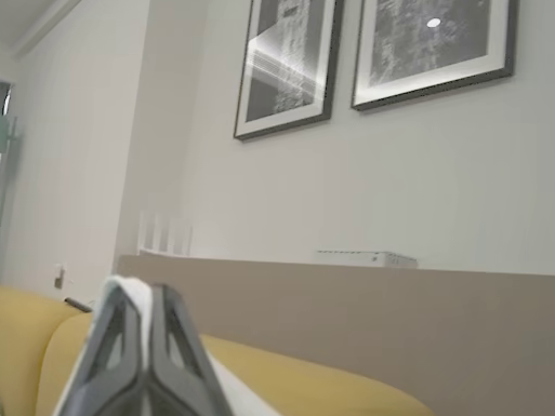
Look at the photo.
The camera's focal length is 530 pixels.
**How far does the point at (x=415, y=159) sit from the point at (x=247, y=210) (centimetres)? Number only.**
61

**Estimate how far from the lens the point at (x=187, y=185) is. Report lengths in centimetres. Number only.**
216

**Is the point at (x=415, y=159) or the point at (x=388, y=279) the nearer one?**
point at (x=388, y=279)

